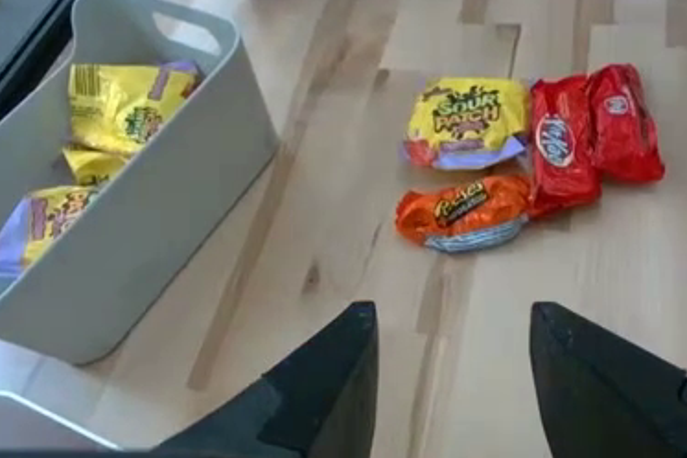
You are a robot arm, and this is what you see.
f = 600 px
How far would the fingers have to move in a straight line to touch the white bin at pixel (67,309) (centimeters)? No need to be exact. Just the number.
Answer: 24
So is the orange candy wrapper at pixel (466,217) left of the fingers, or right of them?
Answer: right
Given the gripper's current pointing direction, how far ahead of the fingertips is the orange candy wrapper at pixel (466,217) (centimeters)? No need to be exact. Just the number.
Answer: 19
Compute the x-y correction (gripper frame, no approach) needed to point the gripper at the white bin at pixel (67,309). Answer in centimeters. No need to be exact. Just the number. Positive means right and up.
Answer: -17, -8
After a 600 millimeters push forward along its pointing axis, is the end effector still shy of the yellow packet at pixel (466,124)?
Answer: no
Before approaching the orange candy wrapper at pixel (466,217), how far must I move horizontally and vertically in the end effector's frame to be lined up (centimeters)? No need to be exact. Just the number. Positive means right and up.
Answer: 2, -4
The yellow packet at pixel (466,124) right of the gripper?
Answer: yes
